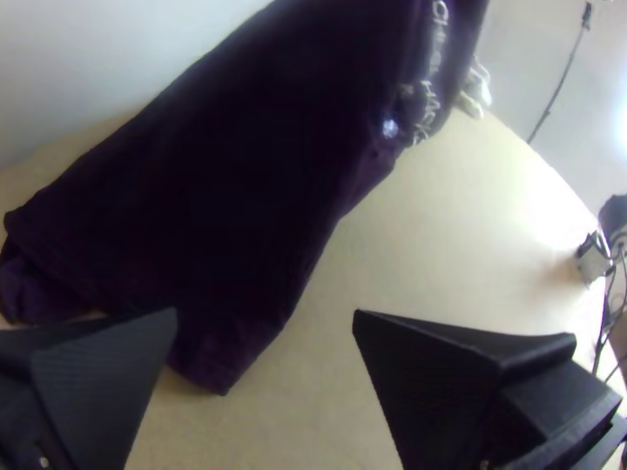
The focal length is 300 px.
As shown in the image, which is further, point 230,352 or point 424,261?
point 424,261

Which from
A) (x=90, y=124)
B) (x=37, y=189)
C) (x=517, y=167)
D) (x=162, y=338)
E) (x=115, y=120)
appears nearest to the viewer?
(x=162, y=338)

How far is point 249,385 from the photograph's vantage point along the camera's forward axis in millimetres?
202

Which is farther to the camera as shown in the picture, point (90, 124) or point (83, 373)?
point (90, 124)

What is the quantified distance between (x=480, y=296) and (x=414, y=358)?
275mm

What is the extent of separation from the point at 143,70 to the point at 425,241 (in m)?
0.557

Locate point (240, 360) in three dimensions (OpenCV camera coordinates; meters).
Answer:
(-0.051, 0.093, 0.203)

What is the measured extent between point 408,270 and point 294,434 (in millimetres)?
189

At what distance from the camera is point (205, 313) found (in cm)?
21.2

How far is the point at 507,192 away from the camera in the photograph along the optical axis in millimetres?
437

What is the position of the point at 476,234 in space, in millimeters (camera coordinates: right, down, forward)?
(215, -1, 352)

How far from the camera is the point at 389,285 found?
28.1cm

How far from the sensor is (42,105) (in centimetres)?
32.4

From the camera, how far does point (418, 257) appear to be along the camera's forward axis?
308mm

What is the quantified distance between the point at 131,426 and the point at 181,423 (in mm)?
142

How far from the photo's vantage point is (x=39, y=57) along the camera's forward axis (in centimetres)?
26.4

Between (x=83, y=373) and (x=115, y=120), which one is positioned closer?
(x=83, y=373)

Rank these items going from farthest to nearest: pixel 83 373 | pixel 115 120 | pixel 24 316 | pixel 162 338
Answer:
pixel 115 120 → pixel 24 316 → pixel 162 338 → pixel 83 373

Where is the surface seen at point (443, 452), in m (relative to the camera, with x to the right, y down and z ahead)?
(0.036, 0.053, 0.056)

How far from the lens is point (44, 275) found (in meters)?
0.191

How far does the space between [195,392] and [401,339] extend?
17.8 cm

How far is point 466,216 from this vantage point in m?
0.368

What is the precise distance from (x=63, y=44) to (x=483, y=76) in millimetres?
889
